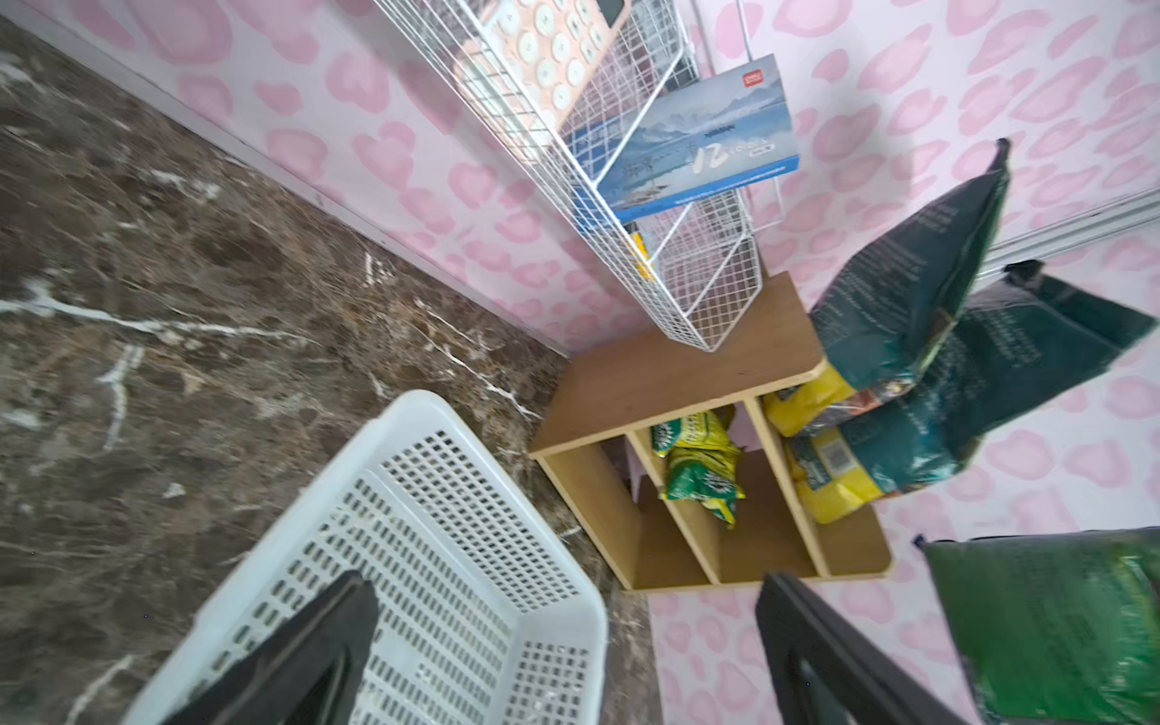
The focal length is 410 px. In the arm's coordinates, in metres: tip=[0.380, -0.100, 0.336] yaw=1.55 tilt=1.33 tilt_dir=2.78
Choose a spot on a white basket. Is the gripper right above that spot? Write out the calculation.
White basket: at (489, 645)
Going straight down, the gripper lands at: (197, 659)
Gap right in the picture ~ 0.285 m
Gap up in the picture ~ 0.037 m
Picture right, in the arm's axes = (cos(yaw), sin(yaw)) = (cos(1.55), sin(1.55)) = (0.021, 1.000)
Picture up, in the arm's axes = (-sin(yaw), cos(yaw)) = (-1.000, 0.021)
Move = gap right * picture right + gap up * picture up = 0.285 * (0.021, 1.000) + 0.037 * (-1.000, 0.021) = (-0.031, 0.286) m
Target = tip + move = (0.380, -0.100) + (-0.031, 0.286) = (0.349, 0.186) m
Distance to move = sqrt((-0.031)**2 + 0.286**2) = 0.288 m
Lined up (within 0.02 m)? 0.288 >= 0.02, so no
